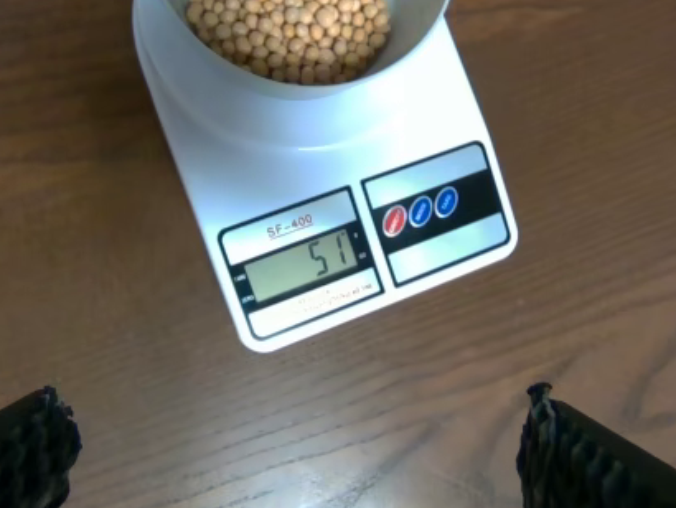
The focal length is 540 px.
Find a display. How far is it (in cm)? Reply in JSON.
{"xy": [319, 258], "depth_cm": 25.7}
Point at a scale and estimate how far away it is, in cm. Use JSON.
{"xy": [343, 182], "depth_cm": 25.8}
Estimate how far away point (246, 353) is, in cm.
26.6
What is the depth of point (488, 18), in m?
0.30
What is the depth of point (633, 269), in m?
0.30
